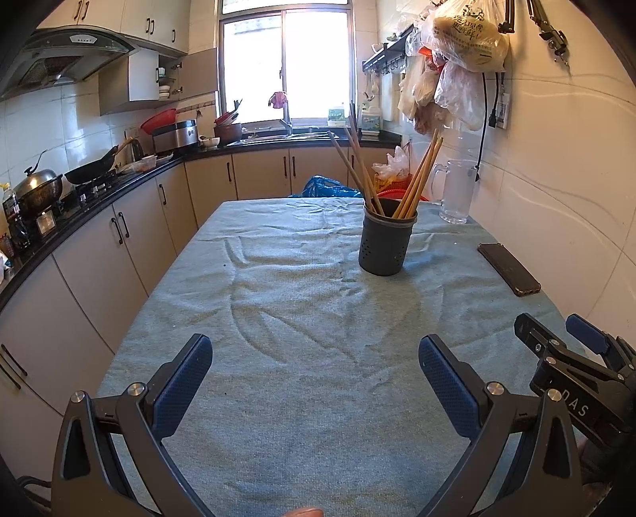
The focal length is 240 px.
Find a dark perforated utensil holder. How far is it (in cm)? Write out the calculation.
Pixel: (385, 236)
Opposite edges: (362, 234), (409, 240)
Size in the image = √((409 - 362)² + (240 - 234)²) = 47 px
Physical size ≈ 7.0 cm
Depth = focal length × physical size / size in the image = 240 × 7.0 / 47 = 35.7 cm
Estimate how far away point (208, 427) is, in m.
0.173
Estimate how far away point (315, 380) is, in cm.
22.6
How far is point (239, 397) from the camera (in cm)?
20.5
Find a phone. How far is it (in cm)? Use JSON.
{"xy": [511, 270], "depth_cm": 35.8}
